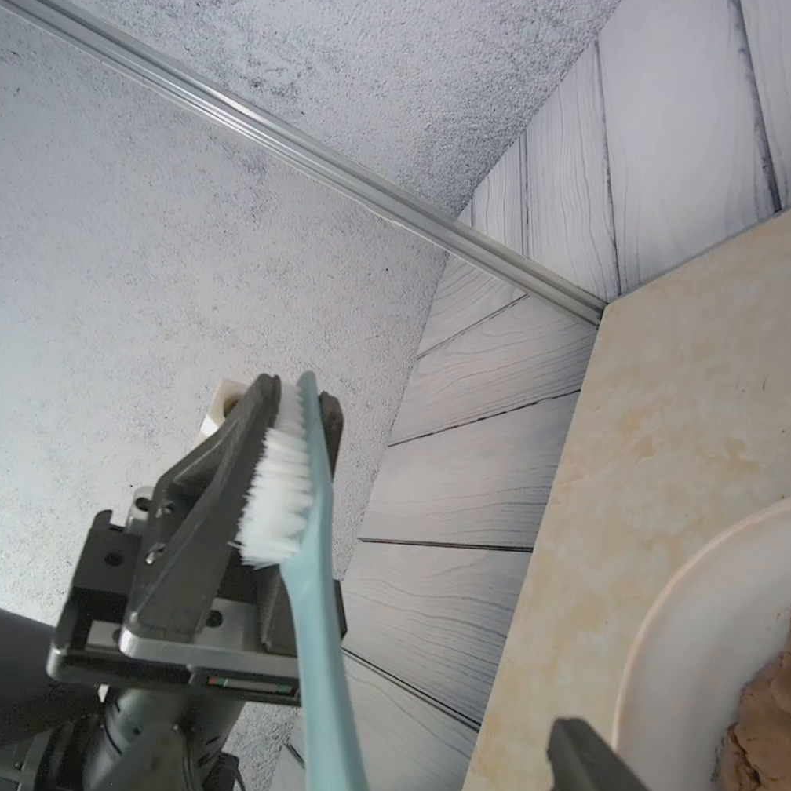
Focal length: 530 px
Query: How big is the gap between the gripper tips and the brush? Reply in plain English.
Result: The distance separating the brush from the fingertips is 2.7 inches.
